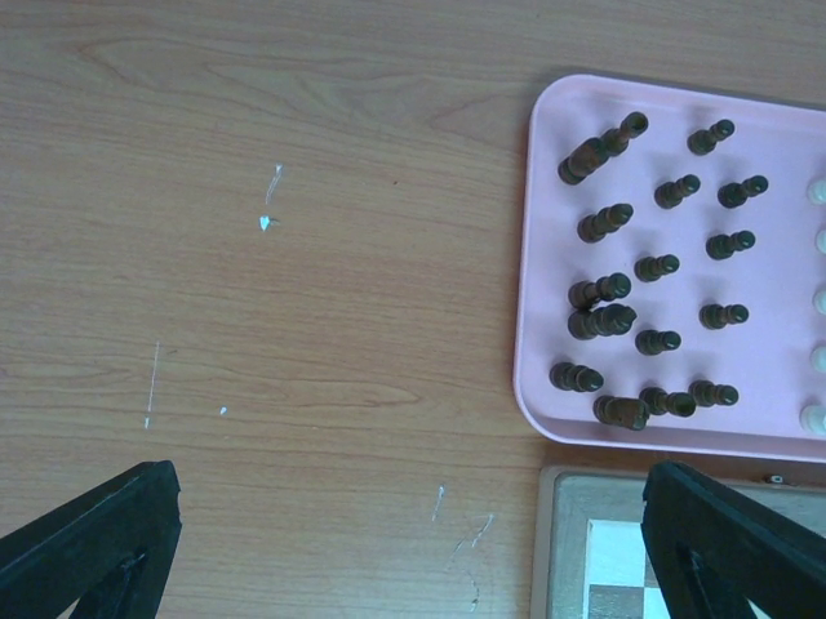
> Left or right: where is the pink tray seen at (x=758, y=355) relative to the jaws? Answer in a sentence.
The pink tray lies to the gripper's right.
> How far in front of the tool tip does the pink tray sit along the tool axis, ignoring sideways offset? Use m. Answer in a sentence.
In the gripper's forward direction, the gap from the tips to the pink tray measures 0.200 m.
